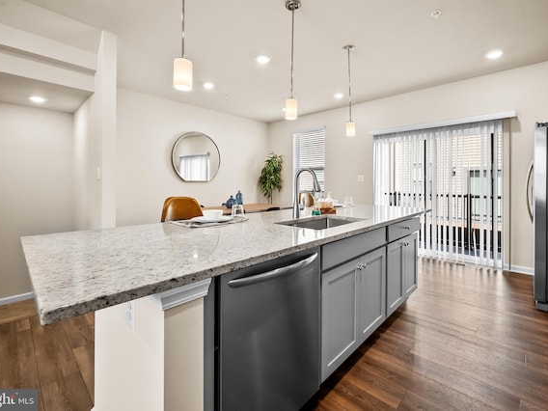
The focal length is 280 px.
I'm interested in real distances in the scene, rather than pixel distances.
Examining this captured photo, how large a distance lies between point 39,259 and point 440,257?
472 centimetres

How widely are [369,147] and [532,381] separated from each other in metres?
4.00

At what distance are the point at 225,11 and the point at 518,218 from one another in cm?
425

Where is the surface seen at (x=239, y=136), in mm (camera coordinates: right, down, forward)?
(-731, -1484, 5990)

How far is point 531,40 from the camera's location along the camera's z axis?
9.36ft

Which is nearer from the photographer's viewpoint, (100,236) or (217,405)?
(217,405)

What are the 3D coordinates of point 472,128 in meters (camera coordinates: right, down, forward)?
(2.81, -1.09, 3.87)

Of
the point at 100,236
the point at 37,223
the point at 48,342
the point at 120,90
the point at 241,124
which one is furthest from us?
the point at 241,124

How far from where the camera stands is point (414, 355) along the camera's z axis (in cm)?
187

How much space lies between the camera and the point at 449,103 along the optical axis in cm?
405

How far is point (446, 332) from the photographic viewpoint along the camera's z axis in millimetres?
2160

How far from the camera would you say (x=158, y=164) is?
468 centimetres

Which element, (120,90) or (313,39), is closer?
(313,39)

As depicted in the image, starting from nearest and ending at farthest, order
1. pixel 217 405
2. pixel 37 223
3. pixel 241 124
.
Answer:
pixel 217 405 < pixel 37 223 < pixel 241 124

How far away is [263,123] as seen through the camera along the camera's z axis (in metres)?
6.55

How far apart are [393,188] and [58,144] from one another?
16.3ft

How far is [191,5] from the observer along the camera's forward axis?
2389 mm

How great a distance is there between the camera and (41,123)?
3.53 meters

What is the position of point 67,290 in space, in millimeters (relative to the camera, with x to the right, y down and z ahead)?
(-476, 197, 650)

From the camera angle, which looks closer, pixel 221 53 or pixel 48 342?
pixel 48 342

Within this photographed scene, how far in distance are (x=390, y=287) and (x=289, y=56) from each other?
276 centimetres

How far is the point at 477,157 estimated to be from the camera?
151 inches

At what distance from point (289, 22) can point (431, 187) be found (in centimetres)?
316
